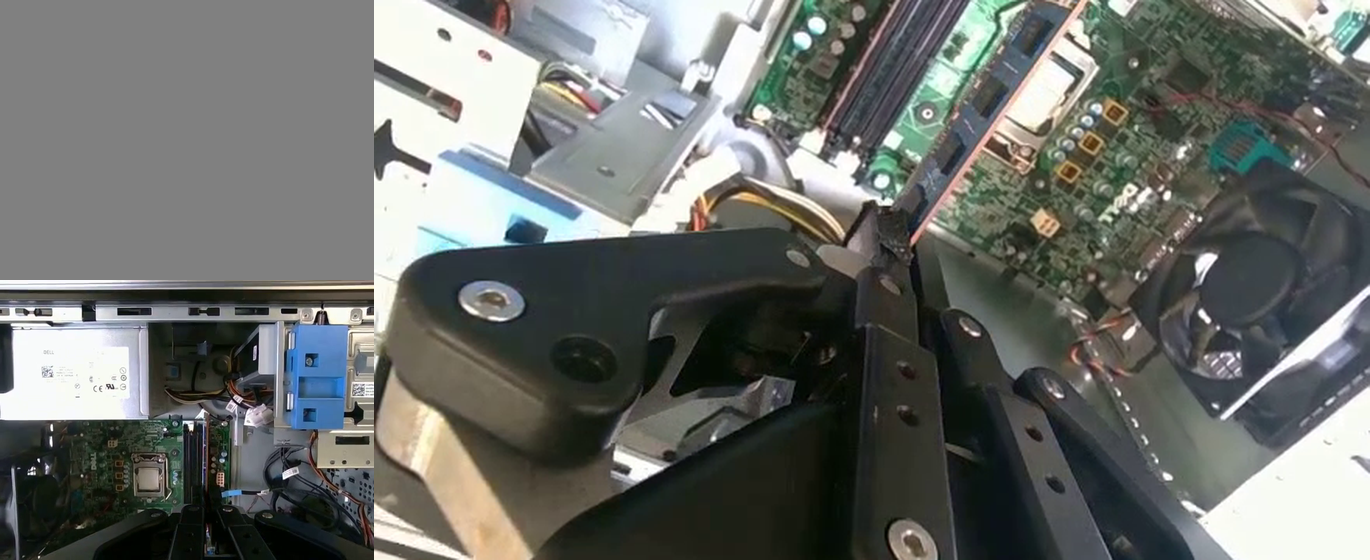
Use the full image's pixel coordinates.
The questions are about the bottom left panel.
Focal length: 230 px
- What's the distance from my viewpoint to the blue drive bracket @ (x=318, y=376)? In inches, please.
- That's 7.1 in.
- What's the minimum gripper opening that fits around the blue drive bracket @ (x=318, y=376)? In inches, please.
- 1.7 in or so.
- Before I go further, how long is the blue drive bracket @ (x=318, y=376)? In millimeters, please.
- Somewhere around 81 mm.
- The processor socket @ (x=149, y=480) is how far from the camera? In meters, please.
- Depth: 0.341 m.
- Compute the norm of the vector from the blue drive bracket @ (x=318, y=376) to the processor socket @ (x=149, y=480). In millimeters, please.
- The distance is about 257 mm.
